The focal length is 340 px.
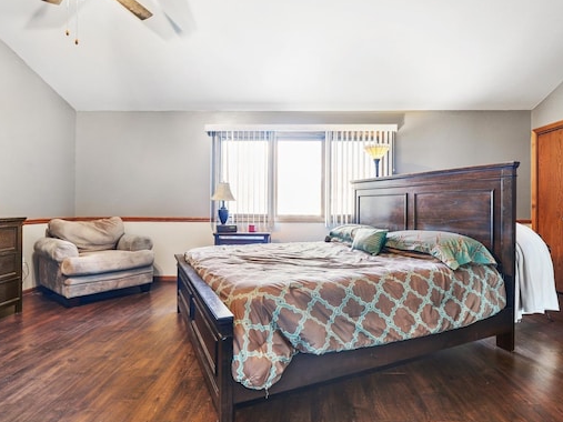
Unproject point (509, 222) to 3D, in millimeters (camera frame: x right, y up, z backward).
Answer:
(1524, -77, -2224)

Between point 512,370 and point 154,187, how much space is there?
170 inches

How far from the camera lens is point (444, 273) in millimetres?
2040

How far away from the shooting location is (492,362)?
2209 millimetres

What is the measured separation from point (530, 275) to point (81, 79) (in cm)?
504

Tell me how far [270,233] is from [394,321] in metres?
2.79

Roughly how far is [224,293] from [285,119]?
11.0ft

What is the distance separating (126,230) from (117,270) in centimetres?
109

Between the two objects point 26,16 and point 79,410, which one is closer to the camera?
point 79,410

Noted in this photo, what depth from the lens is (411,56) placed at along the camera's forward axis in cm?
361

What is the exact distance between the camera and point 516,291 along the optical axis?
246 centimetres

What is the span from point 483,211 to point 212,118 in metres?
3.53

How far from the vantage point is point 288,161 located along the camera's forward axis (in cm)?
464

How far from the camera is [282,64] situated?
3795 mm

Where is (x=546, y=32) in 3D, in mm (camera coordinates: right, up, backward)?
(2641, 1774, -3261)

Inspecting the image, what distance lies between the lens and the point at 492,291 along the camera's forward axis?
2.19m

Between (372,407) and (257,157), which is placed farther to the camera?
(257,157)

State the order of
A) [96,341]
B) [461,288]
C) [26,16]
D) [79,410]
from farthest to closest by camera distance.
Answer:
[26,16] → [96,341] → [461,288] → [79,410]

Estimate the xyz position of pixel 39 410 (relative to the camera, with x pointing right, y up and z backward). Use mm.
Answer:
(-1201, -989, -1729)

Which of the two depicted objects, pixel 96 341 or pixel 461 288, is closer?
pixel 461 288

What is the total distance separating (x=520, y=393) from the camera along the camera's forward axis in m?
1.83

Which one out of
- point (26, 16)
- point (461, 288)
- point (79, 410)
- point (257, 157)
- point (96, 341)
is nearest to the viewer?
point (79, 410)

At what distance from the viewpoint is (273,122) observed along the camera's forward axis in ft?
15.1
